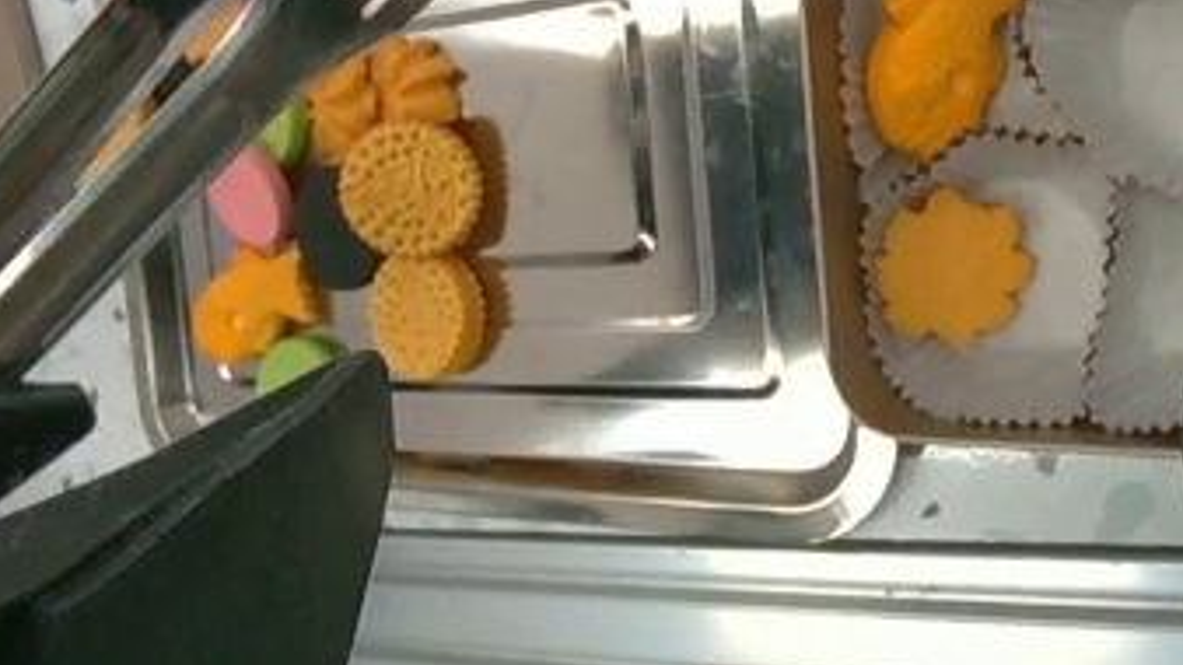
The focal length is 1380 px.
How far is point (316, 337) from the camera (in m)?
0.524
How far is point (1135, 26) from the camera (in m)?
0.357
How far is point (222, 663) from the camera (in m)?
0.107
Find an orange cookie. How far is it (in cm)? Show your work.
Position in the image: (407, 187)
Opposite edges: (341, 189), (481, 189)
Apparent size = 481 - 341 = 140 px
True size ≈ 4.8 cm
Depth = focal length · true size / apparent size = 1380 · 4.8 / 140 = 47.3 cm
